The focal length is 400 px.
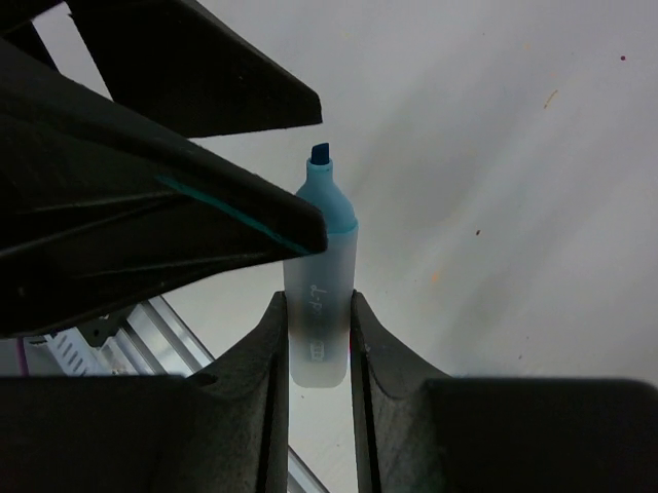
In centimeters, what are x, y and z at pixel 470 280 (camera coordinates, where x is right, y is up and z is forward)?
(9.4, -2.2, 26.4)

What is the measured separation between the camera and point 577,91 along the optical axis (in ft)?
0.828

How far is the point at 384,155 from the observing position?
11.60 inches

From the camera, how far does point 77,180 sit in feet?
0.270

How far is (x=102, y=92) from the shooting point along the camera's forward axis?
0.411 m

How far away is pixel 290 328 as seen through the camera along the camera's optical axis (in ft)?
0.475

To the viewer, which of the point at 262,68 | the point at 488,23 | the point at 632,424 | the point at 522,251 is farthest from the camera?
the point at 488,23

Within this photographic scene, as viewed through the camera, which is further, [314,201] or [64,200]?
[314,201]

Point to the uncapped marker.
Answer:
(324, 257)

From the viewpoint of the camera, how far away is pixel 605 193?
241 mm

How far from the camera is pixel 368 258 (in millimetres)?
290

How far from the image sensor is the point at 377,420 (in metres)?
0.077

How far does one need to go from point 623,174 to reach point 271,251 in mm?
241

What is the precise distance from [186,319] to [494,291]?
0.805 ft

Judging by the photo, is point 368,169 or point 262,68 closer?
point 262,68

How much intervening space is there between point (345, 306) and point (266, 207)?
0.195ft

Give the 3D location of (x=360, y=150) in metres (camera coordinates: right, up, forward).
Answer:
(0.025, 0.073, 0.302)

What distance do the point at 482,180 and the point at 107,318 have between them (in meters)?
0.335
